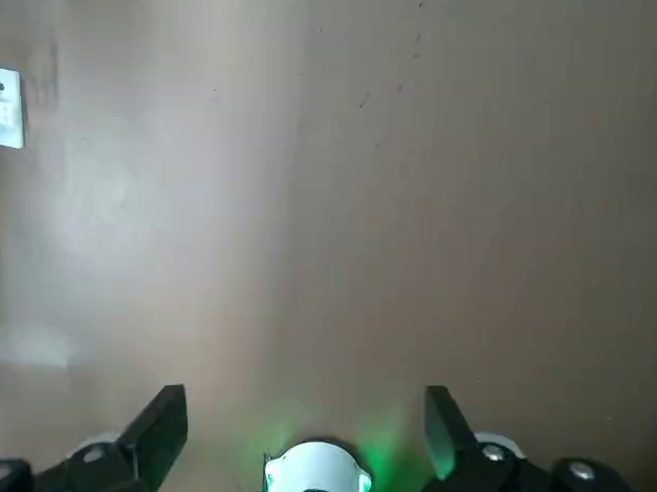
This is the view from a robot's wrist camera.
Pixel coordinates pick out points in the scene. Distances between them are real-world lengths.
The straight-line distance between the point at (112,209) and the point at (74,98) is 154 mm.
The range from the camera to the point at (112,209) is 587 mm.
The camera is separated from the point at (596,223) by 556 mm.
